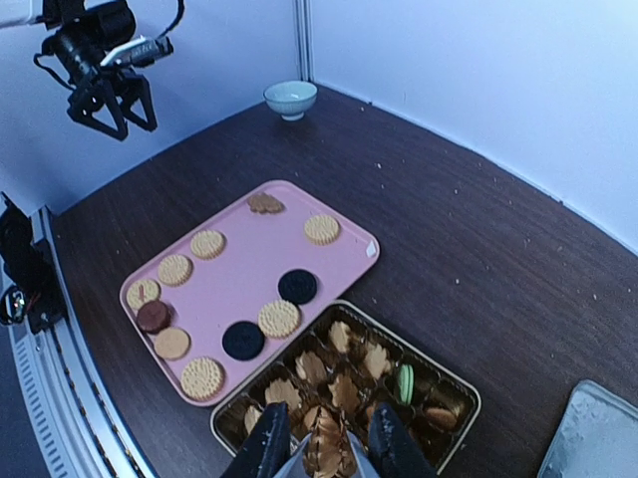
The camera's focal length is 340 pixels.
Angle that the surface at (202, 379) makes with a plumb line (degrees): 88 deg
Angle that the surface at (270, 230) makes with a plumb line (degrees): 90 deg
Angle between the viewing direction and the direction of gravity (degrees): 41 deg
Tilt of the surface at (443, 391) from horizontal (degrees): 24 deg
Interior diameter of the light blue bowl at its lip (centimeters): 10 cm
